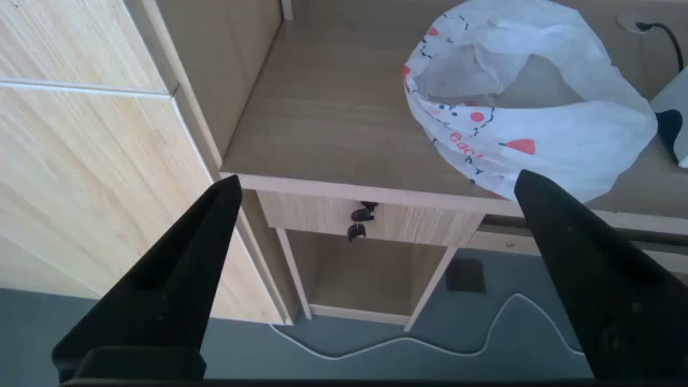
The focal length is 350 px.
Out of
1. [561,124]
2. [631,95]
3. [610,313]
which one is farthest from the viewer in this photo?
[631,95]

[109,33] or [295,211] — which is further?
[295,211]

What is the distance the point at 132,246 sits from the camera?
613mm

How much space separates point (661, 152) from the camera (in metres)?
0.44

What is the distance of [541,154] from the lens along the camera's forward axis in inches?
12.49

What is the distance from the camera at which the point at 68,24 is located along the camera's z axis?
0.880 ft

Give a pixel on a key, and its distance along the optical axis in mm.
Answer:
[360, 218], 448 mm

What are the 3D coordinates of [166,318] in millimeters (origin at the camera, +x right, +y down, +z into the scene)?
(-41, 26, 80)

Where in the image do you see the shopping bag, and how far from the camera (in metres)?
(526, 91), 0.489 metres

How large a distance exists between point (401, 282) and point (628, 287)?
888 mm

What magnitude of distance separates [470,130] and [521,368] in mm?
878

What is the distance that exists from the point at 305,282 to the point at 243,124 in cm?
45.7

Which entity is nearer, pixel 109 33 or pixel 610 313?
pixel 610 313

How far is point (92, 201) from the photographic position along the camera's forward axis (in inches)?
19.51

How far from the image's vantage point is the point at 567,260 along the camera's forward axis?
0.320 feet

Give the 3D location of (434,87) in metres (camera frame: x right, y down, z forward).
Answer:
(0.123, -0.160, 0.482)

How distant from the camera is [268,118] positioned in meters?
0.46

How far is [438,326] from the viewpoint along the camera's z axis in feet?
3.31

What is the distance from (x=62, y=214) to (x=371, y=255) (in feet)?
2.24
